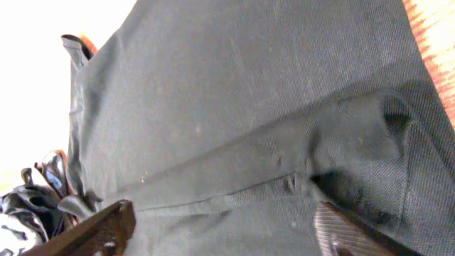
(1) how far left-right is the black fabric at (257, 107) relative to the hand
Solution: For the black fabric at (257, 107): 0.9 in to the right.
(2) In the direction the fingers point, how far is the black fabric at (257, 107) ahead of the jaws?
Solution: 3.6 in.
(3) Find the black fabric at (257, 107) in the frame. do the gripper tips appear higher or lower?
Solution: The gripper tips are lower in the frame.
